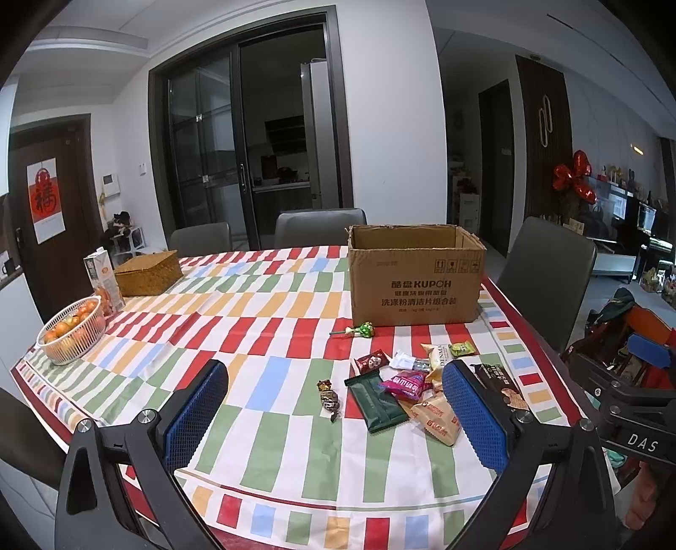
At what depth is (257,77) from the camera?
250.0 cm

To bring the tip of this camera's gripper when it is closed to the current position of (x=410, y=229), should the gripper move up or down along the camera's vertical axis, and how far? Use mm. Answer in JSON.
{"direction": "up", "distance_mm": 152}

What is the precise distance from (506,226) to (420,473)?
10.216ft

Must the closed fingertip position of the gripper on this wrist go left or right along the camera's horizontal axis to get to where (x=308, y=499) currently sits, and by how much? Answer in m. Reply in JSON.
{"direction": "left", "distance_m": 0.026}

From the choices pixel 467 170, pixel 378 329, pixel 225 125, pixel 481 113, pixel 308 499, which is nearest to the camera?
pixel 308 499

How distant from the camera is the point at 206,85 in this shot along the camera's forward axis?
1.31 meters

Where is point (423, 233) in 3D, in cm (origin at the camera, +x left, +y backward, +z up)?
(-18.1, -50.5, 11.1)

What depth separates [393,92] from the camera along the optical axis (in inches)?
46.32

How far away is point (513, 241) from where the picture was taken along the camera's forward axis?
7.664ft

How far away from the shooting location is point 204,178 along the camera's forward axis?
166.8cm

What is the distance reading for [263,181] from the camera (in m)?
3.69

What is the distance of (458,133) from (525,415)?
454.7 centimetres

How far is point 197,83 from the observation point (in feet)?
4.25

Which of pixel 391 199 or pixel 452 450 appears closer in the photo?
pixel 452 450

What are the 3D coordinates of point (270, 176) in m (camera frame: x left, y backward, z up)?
(0.995, -3.656, 1.715)

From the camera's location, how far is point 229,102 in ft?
4.51

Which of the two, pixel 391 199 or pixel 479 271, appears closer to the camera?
pixel 479 271

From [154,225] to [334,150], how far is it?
1.58 meters

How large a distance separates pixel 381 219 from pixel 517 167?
184.2 centimetres

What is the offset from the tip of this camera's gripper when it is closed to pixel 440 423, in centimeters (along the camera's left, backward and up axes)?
(-11.8, -11.4, -11.6)

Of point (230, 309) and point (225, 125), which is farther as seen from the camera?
point (225, 125)

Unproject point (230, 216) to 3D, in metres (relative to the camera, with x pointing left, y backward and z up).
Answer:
(0.794, -1.807, 0.537)

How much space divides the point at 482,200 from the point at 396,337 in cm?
351.3

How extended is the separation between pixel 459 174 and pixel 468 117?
952 millimetres

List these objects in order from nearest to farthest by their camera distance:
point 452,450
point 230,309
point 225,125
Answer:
point 452,450, point 230,309, point 225,125

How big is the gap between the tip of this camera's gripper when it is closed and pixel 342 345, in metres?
0.30

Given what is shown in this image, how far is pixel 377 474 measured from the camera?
21.9cm
